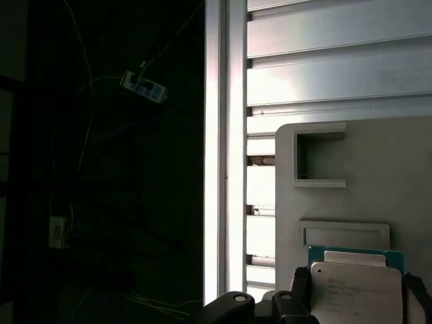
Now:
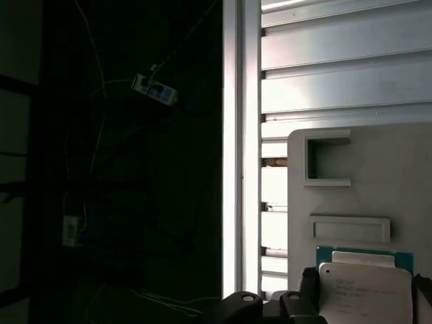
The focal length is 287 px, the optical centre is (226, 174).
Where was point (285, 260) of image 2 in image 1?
[272, 269]
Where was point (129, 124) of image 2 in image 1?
[118, 122]
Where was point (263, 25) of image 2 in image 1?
[249, 8]
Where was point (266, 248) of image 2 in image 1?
[251, 256]
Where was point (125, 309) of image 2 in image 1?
[113, 313]
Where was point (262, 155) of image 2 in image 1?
[248, 153]
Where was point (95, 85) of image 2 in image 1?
[83, 82]
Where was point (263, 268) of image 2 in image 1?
[249, 279]
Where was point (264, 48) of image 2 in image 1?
[250, 34]
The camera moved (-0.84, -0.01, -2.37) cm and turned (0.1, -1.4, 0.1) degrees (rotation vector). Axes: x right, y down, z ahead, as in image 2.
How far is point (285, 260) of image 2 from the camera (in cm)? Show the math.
Match in image 1: (272, 269)
Lens distortion: small
With the camera's turn undone = (272, 269) rotated by (-0.1, 1.4, -0.1) degrees = (279, 270)
Parallax in y = 270 − 260 = 10 px
Pixels from centre = 270 − 174 = 96 px
Depth = (focal length × move down − pixels from centre × move ahead) ÷ parallax = (287 × (-0.01) − 96 × (-2.37)) ÷ 10 = (-2.87 − (-227.52)) ÷ 10 = 224.65 ÷ 10 = 22.5 cm
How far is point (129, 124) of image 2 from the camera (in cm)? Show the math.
Match in image 1: (118, 122)
Lens distortion: small
With the camera's turn undone = (118, 122) rotated by (-0.1, 1.4, -0.1) degrees = (126, 123)
Parallax in x = 126 − 129 = -3 px, too small to triangulate
Estimated depth ≈ 130.9 cm
